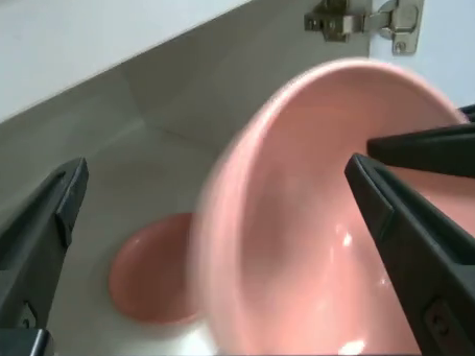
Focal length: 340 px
the pink plate at (150,298) width (meters):
0.10
the pink plate at (150,298) depth (meters):
0.41
